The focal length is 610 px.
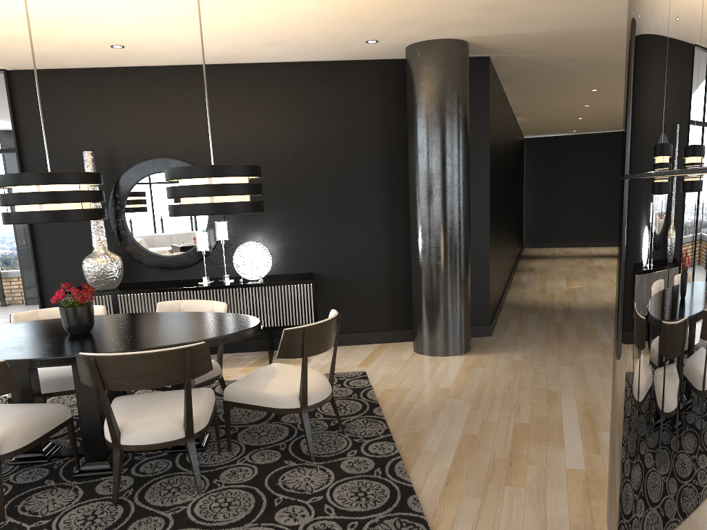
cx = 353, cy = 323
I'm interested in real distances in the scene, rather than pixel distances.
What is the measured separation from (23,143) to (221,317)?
10.5ft

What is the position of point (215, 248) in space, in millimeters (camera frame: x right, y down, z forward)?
(-1345, -732, 5922)

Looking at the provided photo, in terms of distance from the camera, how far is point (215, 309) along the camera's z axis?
4247 mm

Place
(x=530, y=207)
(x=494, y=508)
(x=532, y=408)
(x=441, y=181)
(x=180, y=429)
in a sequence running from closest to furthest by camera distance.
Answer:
(x=494, y=508) < (x=180, y=429) < (x=532, y=408) < (x=441, y=181) < (x=530, y=207)

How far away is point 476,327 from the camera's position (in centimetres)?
629

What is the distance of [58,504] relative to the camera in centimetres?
310

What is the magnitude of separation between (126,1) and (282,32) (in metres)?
1.24

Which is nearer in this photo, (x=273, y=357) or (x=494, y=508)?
(x=494, y=508)

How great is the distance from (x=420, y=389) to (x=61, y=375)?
2.52m

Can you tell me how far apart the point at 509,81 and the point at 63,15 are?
498 centimetres

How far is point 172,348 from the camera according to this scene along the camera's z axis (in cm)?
294

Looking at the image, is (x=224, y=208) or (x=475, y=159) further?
(x=475, y=159)

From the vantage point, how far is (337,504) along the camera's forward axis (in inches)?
117

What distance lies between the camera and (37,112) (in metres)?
5.54

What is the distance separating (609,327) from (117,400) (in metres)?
5.10

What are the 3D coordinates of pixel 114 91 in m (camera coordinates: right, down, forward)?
(-2.18, -2.12, 5.57)

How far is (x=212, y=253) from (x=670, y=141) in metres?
5.51

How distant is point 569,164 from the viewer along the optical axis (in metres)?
15.0

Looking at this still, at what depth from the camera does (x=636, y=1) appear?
82 cm

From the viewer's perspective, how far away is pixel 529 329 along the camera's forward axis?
6.56 metres

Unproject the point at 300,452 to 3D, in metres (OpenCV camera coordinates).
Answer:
(-0.31, 0.76, 3.60)

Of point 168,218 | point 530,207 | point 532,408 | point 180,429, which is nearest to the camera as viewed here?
point 180,429

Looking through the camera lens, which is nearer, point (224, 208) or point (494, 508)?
point (494, 508)
